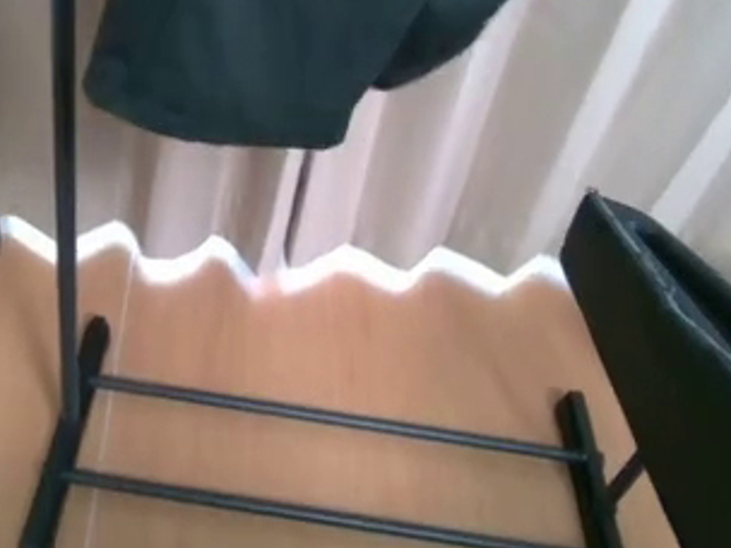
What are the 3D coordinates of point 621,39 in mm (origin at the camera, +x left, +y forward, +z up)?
(-377, 1261, 353)

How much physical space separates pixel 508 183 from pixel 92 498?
34.87 inches

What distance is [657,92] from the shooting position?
1.34 metres

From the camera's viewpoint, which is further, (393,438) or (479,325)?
(479,325)

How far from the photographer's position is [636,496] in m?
1.33

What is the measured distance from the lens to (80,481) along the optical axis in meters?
1.08

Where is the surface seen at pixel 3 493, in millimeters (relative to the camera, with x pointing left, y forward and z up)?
(508, 1047, -313)

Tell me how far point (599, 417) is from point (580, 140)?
1.561ft

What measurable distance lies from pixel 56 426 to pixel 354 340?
22.16 inches

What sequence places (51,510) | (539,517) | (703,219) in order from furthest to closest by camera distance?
(703,219)
(539,517)
(51,510)

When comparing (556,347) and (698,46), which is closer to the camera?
(698,46)

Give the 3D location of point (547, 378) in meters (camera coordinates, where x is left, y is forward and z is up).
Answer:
(-0.320, 1.505, -0.188)

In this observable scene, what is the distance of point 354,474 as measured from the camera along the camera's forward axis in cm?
123.1

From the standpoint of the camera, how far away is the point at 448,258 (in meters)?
1.61

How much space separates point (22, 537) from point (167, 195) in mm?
644

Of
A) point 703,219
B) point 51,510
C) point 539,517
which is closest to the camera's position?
point 51,510

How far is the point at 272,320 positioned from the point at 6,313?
0.48 m

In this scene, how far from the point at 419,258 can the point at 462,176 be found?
0.18m

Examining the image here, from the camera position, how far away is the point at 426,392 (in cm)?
140.4

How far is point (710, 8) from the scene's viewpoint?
1.25m

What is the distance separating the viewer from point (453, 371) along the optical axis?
1.46m

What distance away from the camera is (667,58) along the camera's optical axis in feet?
4.27
